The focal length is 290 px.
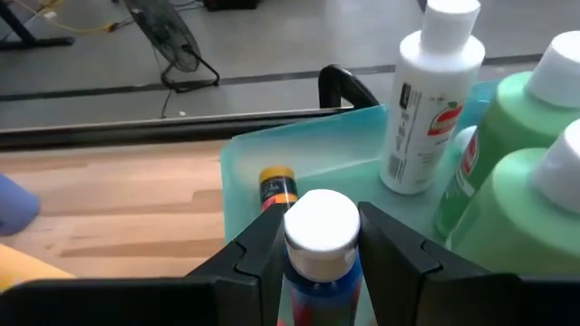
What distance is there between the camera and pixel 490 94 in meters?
0.263

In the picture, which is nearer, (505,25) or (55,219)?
(55,219)

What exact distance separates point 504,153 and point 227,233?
17.1 centimetres

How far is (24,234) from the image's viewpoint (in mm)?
296

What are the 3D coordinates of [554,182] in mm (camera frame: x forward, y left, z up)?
(102, -91, -7)

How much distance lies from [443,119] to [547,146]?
6.9 centimetres

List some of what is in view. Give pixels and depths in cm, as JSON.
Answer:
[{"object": "green tray", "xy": [271, 155], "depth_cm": 27.0}, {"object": "white bottle", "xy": [426, 100], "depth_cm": 18.5}, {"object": "white-capped blue bottle", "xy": [321, 237], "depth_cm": 9.4}]

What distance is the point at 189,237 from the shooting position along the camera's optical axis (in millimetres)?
273

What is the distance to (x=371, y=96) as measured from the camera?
30.6 cm

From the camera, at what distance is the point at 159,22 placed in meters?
1.616

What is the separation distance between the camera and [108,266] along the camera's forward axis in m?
0.264

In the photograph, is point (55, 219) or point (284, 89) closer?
point (55, 219)

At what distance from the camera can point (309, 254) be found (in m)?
0.093

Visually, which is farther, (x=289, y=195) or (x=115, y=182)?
(x=115, y=182)

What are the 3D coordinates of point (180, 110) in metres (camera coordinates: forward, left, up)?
(1.751, 0.687, 0.309)

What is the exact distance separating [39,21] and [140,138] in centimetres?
360.8

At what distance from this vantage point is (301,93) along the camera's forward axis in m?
1.713
